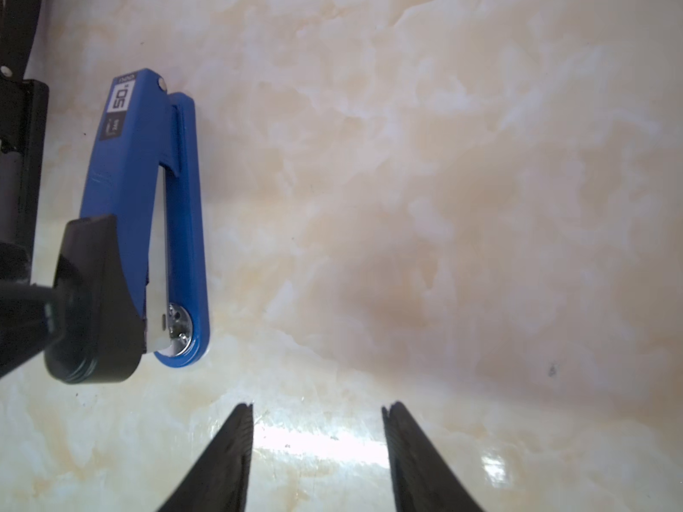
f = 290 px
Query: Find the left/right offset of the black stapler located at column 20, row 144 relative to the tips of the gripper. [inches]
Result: Left: 8.1 in
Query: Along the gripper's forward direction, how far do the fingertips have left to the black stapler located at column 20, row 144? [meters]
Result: 0.155 m
